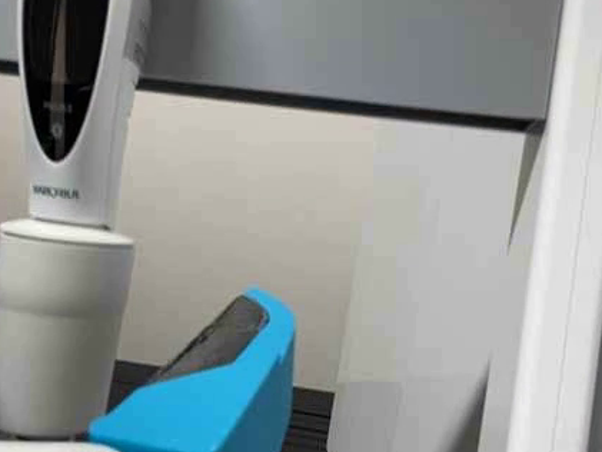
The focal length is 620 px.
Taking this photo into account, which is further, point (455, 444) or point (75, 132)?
point (455, 444)

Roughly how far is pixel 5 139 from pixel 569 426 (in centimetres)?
92.1

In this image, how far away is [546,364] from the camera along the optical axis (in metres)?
0.169

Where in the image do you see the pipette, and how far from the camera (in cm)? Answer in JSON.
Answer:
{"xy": [75, 118], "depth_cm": 17.3}

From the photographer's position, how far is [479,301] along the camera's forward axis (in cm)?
28.7

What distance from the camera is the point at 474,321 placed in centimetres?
29.0

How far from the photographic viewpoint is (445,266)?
0.331 meters

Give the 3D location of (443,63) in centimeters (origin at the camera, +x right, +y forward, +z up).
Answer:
(4.1, 18.5, 4.7)

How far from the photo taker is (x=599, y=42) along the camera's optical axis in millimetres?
176

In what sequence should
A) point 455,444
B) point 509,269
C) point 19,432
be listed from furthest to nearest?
point 455,444
point 509,269
point 19,432

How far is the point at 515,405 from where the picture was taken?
17.1 centimetres

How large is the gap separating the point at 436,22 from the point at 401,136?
0.821 feet

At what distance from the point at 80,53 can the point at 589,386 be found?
164 millimetres

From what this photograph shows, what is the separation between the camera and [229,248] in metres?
0.888

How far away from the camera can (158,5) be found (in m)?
0.193

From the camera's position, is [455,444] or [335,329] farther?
[335,329]

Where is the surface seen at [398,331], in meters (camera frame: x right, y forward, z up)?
(0.061, 0.392, -0.066)
